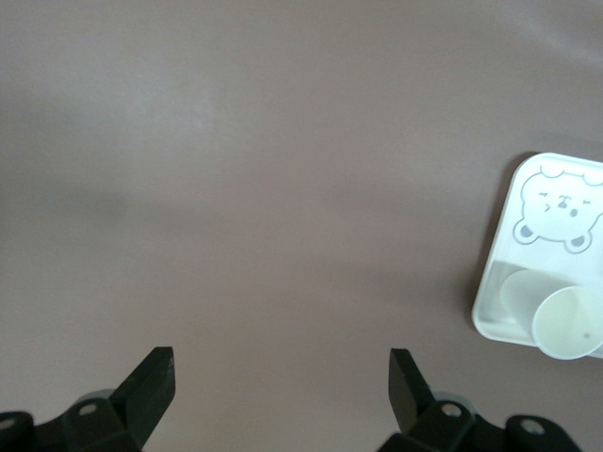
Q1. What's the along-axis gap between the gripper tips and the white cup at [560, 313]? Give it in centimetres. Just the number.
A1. 20

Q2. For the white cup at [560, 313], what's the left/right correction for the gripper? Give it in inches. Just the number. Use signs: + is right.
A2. 11

